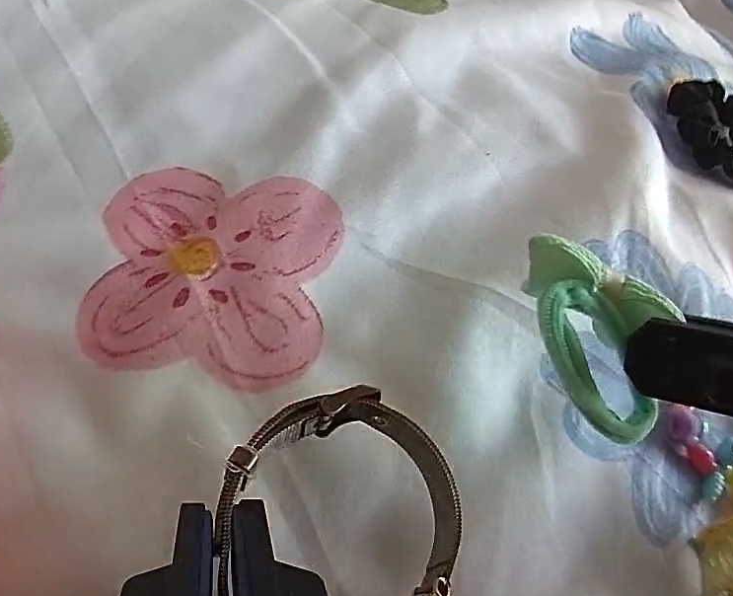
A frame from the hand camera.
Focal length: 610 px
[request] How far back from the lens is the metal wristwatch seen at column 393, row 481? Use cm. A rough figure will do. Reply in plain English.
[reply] The metal wristwatch seen at column 393, row 481 is at a depth of 14 cm.
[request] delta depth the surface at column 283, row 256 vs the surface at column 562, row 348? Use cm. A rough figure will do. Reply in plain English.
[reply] Taking the surface at column 562, row 348 as the reference, the surface at column 283, row 256 is farther away by 4 cm.
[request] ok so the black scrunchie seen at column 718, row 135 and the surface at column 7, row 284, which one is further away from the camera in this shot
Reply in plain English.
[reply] Comparing the surface at column 7, row 284 and the black scrunchie seen at column 718, row 135, the more distant object is the black scrunchie seen at column 718, row 135.
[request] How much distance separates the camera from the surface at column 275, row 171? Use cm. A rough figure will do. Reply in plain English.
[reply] The depth of the surface at column 275, row 171 is 19 cm.
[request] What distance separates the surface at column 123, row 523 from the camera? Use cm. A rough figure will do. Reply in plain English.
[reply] The surface at column 123, row 523 lies at roughly 12 cm from the camera.
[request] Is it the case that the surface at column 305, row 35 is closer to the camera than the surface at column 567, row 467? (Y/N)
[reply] N
